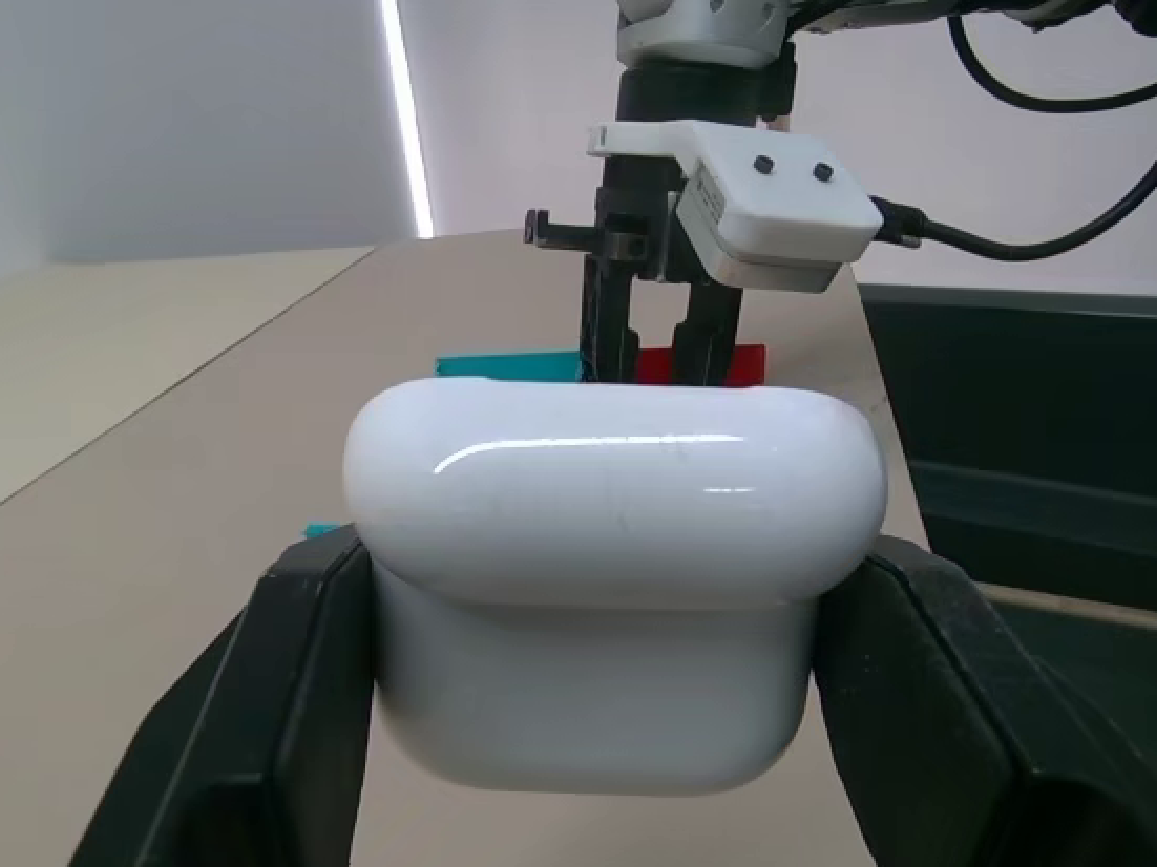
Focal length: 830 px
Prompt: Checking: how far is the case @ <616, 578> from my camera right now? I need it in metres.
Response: About 0.08 m

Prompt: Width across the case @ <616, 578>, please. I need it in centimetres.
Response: About 4 cm

